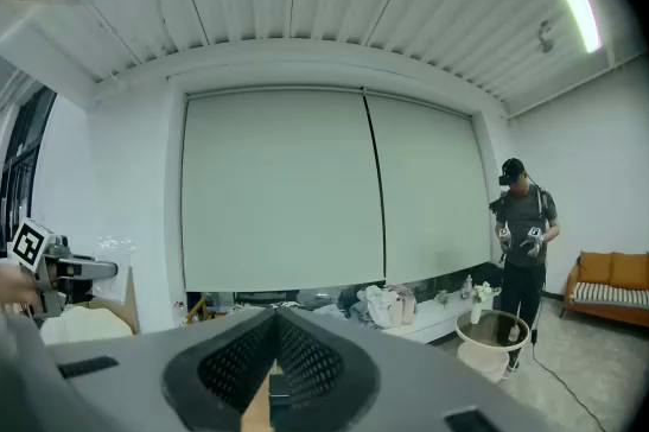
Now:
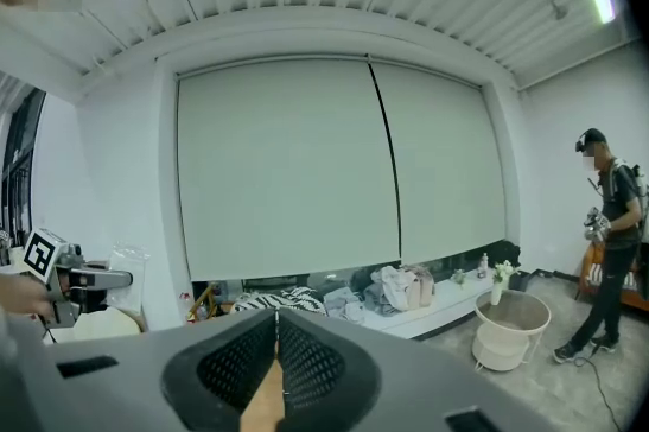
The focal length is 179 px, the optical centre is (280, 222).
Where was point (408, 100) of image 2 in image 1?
[399, 131]
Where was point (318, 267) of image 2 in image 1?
[307, 284]
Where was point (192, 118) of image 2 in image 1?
[198, 136]
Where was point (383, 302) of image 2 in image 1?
[367, 319]
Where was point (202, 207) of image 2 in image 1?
[201, 221]
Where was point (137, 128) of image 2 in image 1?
[145, 142]
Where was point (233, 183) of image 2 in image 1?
[232, 201]
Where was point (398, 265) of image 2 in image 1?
[382, 284]
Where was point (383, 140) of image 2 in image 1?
[373, 168]
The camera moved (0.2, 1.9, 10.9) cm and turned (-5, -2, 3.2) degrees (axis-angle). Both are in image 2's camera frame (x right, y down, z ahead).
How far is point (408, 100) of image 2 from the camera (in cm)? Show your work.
Match in image 1: (399, 131)
Lens distortion: too large to triangulate
Depth by eye ≈ 123.3 cm
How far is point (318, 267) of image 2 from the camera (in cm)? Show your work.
Match in image 1: (307, 284)
Lens distortion: small
Without the rotation = (307, 284) rotated by (5, 2, -3.2) degrees = (316, 266)
Parallax in x = 316 − 318 = -2 px, too small to triangulate
Depth by eye ≈ 132.8 cm
